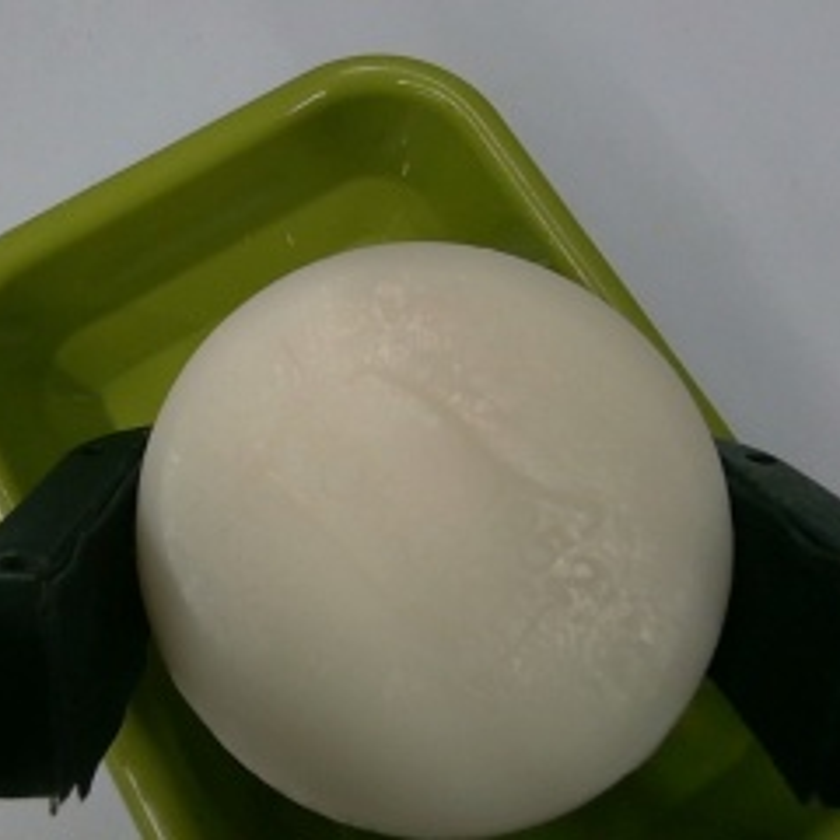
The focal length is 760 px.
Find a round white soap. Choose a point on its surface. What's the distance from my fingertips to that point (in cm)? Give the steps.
Where the fingertips would meet: pixel (397, 478), depth ≈ 11.2 cm
Round white soap: pixel (435, 519), depth ≈ 7.1 cm
Ahead = object depth - fingertip depth = 7.1 - 11.2 = -4.1 cm
Right of the fingertips ≈ 0.0 cm
Down from the fingertips ≈ 0.1 cm
Straight-line distance = √(ahead² + right² + down²) = √((-4.1)² + 0.0² + 0.1²) = 4.1 cm
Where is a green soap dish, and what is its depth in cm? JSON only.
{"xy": [372, 155], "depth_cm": 12.5}
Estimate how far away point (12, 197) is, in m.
0.150
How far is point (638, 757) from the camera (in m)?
0.070
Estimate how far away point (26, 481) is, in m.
0.104
